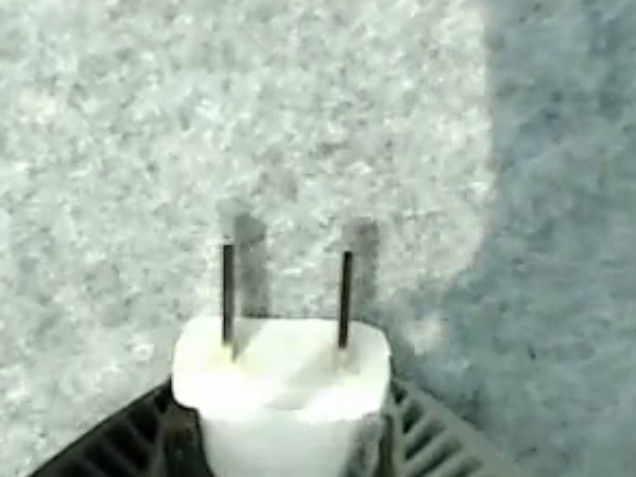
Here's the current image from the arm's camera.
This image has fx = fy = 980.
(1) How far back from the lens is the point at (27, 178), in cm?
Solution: 10.2
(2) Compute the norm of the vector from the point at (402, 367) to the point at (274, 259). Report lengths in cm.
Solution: 2.2
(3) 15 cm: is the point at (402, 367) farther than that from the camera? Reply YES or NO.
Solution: NO
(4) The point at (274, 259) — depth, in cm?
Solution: 10.9
